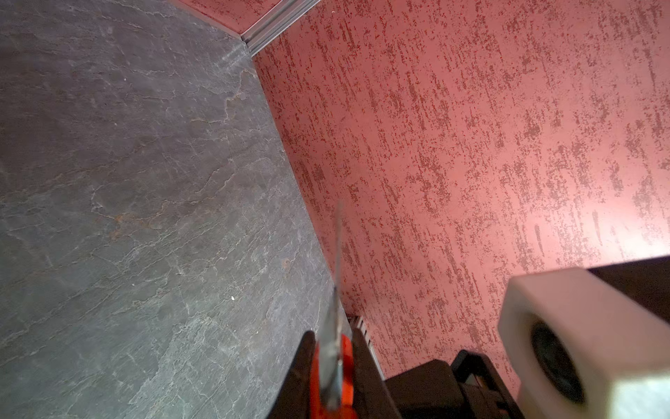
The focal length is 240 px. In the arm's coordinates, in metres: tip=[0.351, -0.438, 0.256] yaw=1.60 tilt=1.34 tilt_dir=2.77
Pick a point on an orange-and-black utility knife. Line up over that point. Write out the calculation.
Orange-and-black utility knife: pixel (327, 373)
Where the gripper would land: (330, 344)
Error right in the image ~ -0.020 m
Error up in the image ~ -0.010 m
Image right, in the arm's axes = (cos(yaw), sin(yaw)) = (cos(1.60), sin(1.60)) = (-0.029, 1.000)
Image up, in the arm's axes = (-sin(yaw), cos(yaw)) = (-1.000, -0.029)
Move = error right * image right + error up * image up = -0.020 * (-0.029, 1.000) + (-0.010) * (-1.000, -0.029) = (0.011, -0.020) m
New position = tip + move = (0.351, -0.438) + (0.011, -0.020) = (0.362, -0.458) m
Distance to move = sqrt(0.011**2 + (-0.020)**2) = 0.023 m
Lined up already (within 0.02 m)? 0.023 >= 0.02, so no
